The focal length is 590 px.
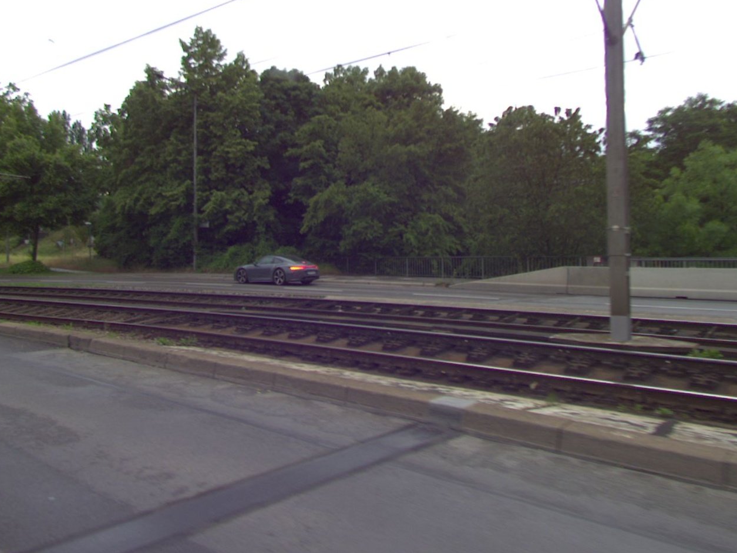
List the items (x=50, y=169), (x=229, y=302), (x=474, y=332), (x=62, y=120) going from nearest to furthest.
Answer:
(x=474, y=332) → (x=229, y=302) → (x=50, y=169) → (x=62, y=120)

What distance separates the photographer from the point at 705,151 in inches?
1156

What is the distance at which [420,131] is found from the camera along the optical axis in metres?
33.4

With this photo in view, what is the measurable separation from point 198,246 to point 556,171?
69.4 feet

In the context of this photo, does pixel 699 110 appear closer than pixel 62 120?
Yes

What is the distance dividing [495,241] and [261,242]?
12.9 m

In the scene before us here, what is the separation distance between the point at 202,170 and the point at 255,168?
3.41m

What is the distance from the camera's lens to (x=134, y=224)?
40282 mm

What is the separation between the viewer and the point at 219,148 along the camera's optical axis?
34.6 meters

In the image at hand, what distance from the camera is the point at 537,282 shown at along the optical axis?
20810 millimetres

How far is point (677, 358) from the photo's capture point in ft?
23.3

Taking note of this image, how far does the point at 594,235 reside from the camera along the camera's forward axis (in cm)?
2340

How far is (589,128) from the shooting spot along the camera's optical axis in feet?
82.6

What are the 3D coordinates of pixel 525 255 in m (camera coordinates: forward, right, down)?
(24.92, 6.51, -0.87)

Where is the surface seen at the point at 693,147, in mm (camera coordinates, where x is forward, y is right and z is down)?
(28622, 15336, -5967)

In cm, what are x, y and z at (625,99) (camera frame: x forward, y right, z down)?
(844, 363, -244)

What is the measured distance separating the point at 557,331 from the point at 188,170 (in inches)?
1189

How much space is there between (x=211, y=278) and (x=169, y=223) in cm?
678

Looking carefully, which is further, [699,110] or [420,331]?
[699,110]

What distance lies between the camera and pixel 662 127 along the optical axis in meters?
31.3

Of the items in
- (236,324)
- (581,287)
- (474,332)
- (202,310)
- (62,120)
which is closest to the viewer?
(474,332)

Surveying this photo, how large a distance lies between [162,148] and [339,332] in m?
31.3

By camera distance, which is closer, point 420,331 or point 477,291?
point 420,331
